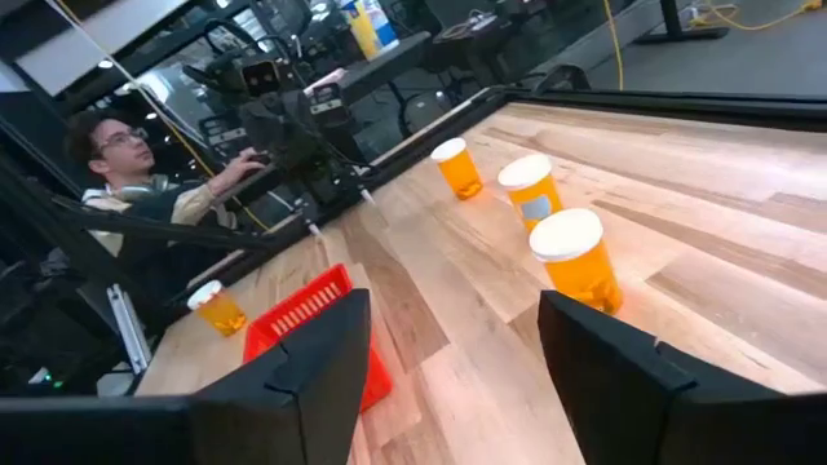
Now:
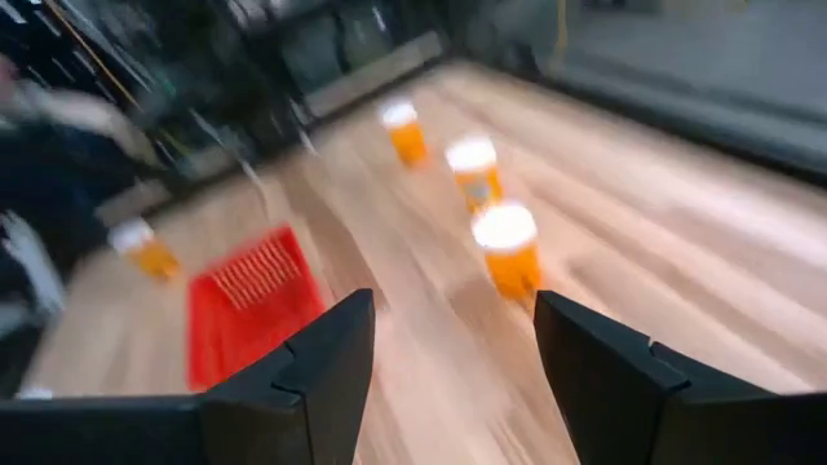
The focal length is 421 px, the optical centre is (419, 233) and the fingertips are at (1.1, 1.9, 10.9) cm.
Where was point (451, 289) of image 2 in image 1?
[514, 315]
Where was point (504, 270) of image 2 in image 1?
[570, 285]
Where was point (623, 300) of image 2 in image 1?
[727, 306]
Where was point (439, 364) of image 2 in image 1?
[505, 399]
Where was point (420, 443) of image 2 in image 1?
out of view
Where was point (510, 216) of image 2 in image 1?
[569, 218]
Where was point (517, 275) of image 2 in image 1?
[588, 291]
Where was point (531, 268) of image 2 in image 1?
[605, 281]
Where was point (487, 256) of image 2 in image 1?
[549, 272]
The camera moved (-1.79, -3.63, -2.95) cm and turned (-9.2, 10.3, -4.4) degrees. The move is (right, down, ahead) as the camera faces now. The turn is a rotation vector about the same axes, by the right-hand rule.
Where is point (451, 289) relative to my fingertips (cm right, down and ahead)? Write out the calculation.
Same point in image 1: (514, 315)
Lens distortion: small
Without the rotation = (514, 315) rotated by (9.2, -10.3, 4.4) degrees = (432, 249)
Shift in y = 249 - 289 = -40 px
Pixels from centre = 249 - 233 = 16 px
Depth = (focal length * move down - pixels from centre * move ahead) / shift = (421 * (-3.63) - 16 * (-2.95)) / (-40) = (-1528.23 - (-47.2)) / (-40) = -1481.03 / (-40) = 37.0 cm
Right of the camera = (x - centre x) * depth / focal length = (451 - 419) * 37.0 / 421 = 2.8 cm
Down from the camera = (y - centre y) * depth / focal length = (289 - 233) * 37.0 / 421 = 4.9 cm
Offset = (right, down, depth) - fingertips = (2.8, 4.9, 37.0) - (1.1, 1.9, 10.9) = (1.7, 3.0, 26.1) cm
If I closed now, would that point be between the fingertips? no
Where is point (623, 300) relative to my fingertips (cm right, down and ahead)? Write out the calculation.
Same point in image 1: (727, 306)
Lens distortion: small
Without the rotation = (727, 306) rotated by (9.2, -10.3, 4.4) degrees = (616, 252)
Shift in y = 252 - 300 = -48 px
Pixels from centre = 252 - 233 = 19 px
Depth = (focal length * move down - pixels from centre * move ahead) / shift = (421 * (-3.63) - 19 * (-2.95)) / (-48) = (-1528.23 - (-56.05)) / (-48) = -1472.18 / (-48) = 30.7 cm
Right of the camera = (x - centre x) * depth / focal length = (623 - 419) * 30.7 / 421 = 14.9 cm
Down from the camera = (y - centre y) * depth / focal length = (300 - 233) * 30.7 / 421 = 4.9 cm
Offset = (right, down, depth) - fingertips = (14.9, 4.9, 30.7) - (1.1, 1.9, 10.9) = (13.8, 3.0, 19.8) cm
If I closed now, would that point be between the fingertips? no
